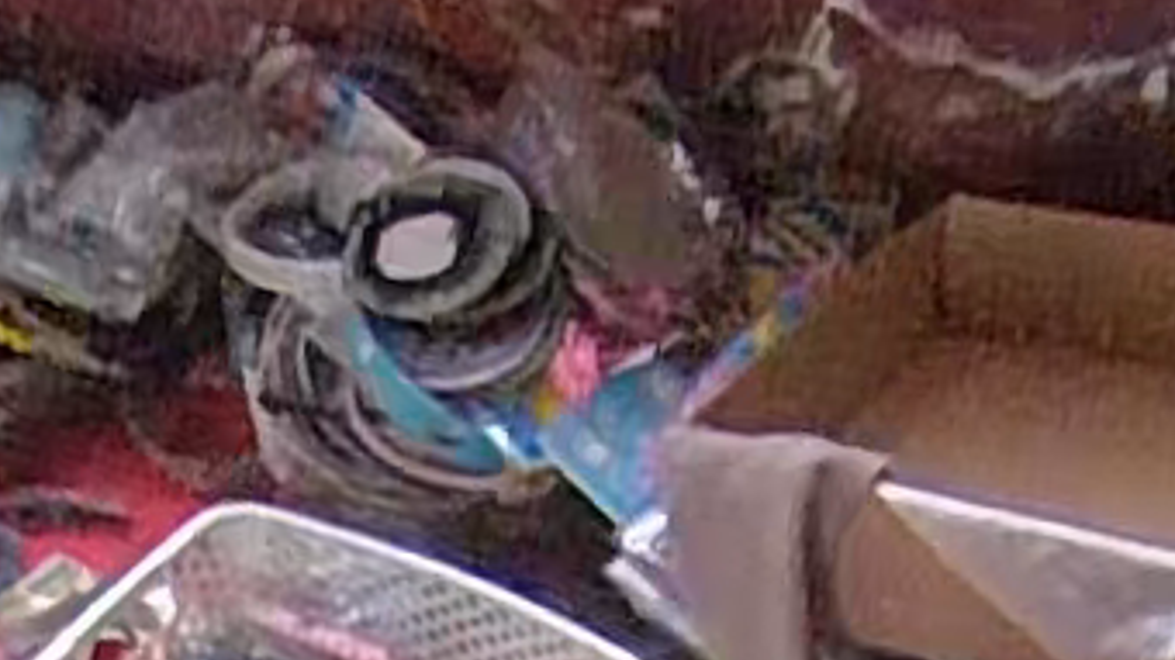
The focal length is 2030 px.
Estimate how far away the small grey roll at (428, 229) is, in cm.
110.4
